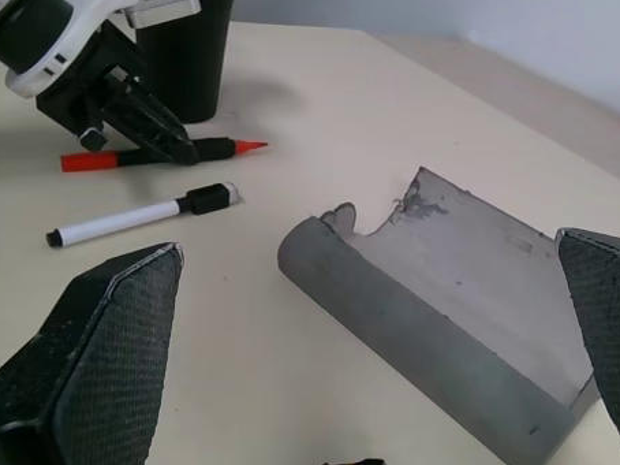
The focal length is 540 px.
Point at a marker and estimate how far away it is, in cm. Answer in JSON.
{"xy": [210, 198], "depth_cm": 32.2}
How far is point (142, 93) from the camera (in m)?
0.334
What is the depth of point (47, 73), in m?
0.287
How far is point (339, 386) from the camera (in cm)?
22.7
